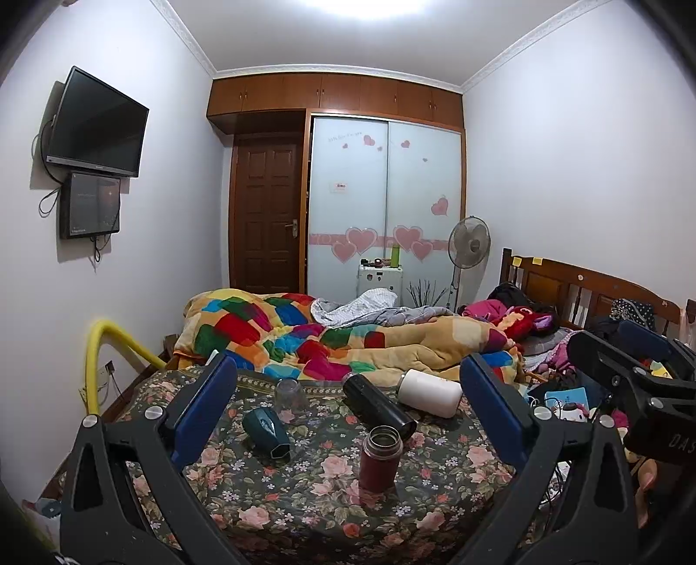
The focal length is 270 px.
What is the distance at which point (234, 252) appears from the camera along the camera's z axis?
2.847 meters

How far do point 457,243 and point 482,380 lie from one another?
2.000m

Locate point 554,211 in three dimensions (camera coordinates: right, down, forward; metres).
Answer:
(1.219, -0.406, 1.199)

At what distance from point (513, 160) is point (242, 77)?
2.511 m

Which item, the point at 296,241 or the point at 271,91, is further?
the point at 296,241

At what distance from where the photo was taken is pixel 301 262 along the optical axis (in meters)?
2.335

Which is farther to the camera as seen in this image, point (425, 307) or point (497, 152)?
point (497, 152)

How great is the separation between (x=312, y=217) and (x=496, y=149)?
1.695m

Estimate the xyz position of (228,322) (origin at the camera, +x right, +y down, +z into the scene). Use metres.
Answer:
(-0.444, 0.156, 0.914)

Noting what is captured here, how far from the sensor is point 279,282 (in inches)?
116.16

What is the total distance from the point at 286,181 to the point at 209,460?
2.785 meters

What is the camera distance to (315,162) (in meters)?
2.206

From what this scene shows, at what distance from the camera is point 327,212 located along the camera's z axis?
2.311 meters

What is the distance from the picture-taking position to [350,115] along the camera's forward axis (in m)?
2.092

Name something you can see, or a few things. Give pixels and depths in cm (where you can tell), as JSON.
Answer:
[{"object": "clear glass", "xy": [290, 395]}, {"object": "colourful quilt", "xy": [348, 343], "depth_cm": 101.8}, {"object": "floral cloth", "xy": [304, 500], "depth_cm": 31.0}, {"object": "white cup", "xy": [430, 393], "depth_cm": 50.1}, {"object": "yellow padded rail", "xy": [93, 365]}, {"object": "dark red flask", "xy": [380, 458], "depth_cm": 30.3}]

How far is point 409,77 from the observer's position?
6.576ft

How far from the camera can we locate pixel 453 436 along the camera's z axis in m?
0.447

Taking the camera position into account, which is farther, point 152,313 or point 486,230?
point 486,230
